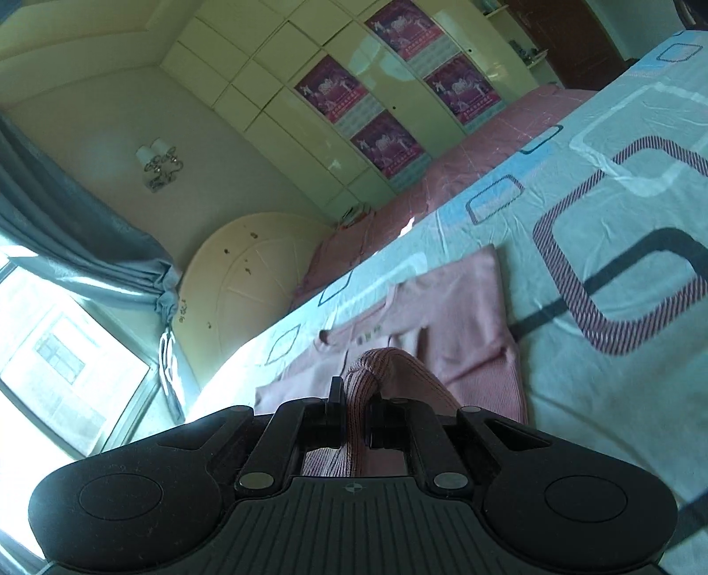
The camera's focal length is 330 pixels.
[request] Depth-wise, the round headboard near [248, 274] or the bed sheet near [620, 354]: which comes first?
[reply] bed sheet
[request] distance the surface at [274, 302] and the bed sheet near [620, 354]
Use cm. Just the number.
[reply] 168.8
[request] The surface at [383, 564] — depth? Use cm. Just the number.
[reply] 3.7
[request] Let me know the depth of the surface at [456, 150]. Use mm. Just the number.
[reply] 1667
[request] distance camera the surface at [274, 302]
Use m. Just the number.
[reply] 1.754
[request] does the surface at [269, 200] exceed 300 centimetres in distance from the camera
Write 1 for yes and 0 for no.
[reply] 0
